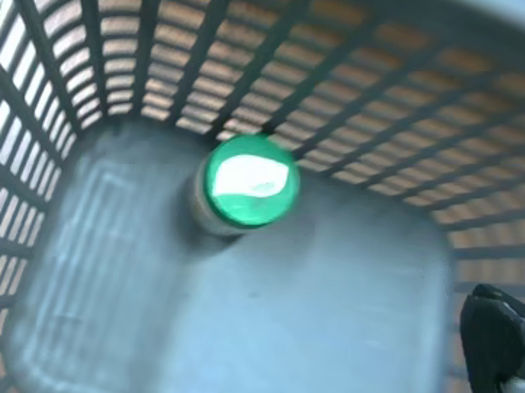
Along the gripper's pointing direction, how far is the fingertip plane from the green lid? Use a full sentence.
The green lid lies ahead of the gripper tips, along the gripper axis, by 214mm.
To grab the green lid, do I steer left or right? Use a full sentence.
To line up with the green lid, the gripper must shift right.
